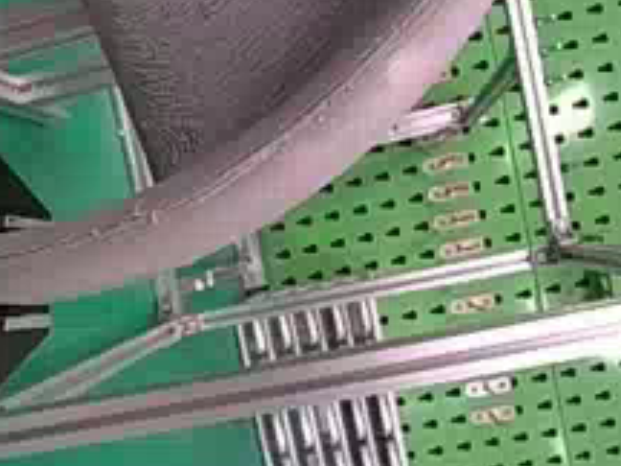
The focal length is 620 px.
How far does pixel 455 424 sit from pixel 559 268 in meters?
0.325

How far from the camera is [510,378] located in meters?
1.076

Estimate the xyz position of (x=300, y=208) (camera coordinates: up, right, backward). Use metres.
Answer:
(0.042, -0.019, -1.113)

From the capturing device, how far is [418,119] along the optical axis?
1.058 meters

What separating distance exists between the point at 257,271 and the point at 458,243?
355 mm

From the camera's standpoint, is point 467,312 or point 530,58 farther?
point 467,312

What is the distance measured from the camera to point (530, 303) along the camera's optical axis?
1074mm

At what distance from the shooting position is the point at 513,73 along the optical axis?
70.8 centimetres

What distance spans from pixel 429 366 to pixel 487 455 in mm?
910

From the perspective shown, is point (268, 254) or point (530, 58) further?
point (268, 254)

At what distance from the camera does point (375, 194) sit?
1103 millimetres

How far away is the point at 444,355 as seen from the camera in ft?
0.907

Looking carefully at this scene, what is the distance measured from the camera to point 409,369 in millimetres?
278

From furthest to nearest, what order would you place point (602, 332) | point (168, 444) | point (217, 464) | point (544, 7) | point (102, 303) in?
point (544, 7) > point (217, 464) > point (168, 444) > point (102, 303) > point (602, 332)

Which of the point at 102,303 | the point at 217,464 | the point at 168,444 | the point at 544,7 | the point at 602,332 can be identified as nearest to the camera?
the point at 602,332

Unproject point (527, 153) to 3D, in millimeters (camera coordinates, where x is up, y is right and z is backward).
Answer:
(134, 370, -1076)

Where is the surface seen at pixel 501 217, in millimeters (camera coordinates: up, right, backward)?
(26, 329, -1081)

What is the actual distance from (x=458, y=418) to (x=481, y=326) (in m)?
0.877

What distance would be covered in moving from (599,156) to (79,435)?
100.3 centimetres

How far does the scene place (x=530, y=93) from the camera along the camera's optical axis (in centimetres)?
63.8

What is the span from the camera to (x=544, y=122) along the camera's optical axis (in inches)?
25.06

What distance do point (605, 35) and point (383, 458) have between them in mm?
787
